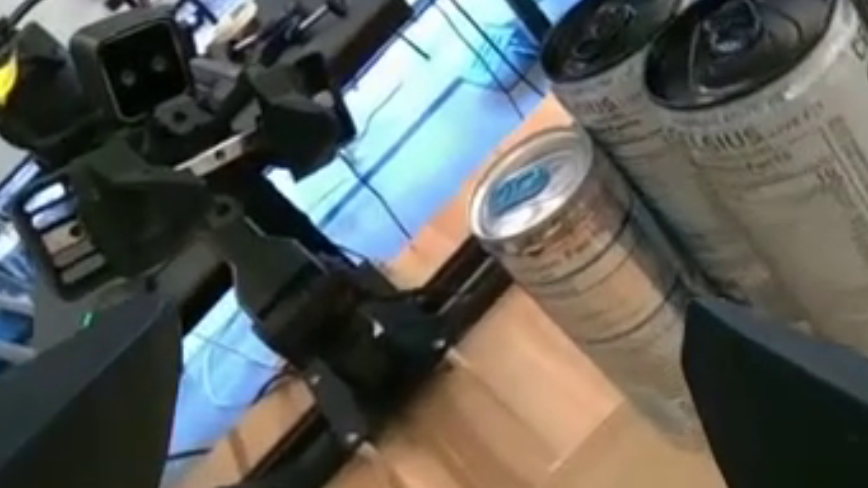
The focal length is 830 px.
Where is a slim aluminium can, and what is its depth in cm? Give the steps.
Location: (566, 227)
Endpoints: (565, 331), (666, 239)
Apparent size = √((666 - 565)² + (331 - 239)²) = 137 px
Real size ≈ 4.8 cm
Depth = focal length · real size / apparent size = 830 · 4.8 / 137 = 29.1 cm
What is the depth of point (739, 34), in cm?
21.8
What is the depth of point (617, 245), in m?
0.274
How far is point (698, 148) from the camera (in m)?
0.220
